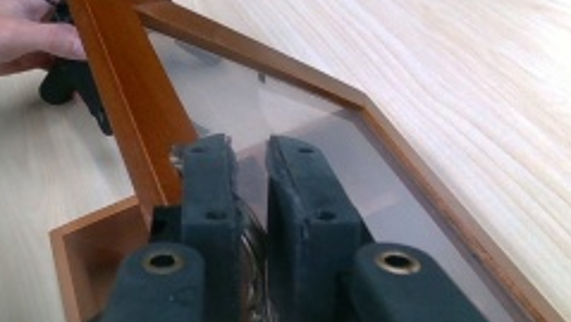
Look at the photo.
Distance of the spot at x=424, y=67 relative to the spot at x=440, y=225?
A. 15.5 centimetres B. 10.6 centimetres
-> A
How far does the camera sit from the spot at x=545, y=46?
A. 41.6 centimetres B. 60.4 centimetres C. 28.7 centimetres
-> A
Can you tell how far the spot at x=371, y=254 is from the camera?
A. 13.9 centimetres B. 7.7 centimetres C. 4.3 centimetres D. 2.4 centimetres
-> B
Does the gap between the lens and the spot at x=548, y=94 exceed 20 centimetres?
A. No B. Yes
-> B
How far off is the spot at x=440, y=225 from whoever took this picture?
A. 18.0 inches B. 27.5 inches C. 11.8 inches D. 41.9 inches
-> C
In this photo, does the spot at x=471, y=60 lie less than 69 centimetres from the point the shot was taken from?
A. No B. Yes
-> B
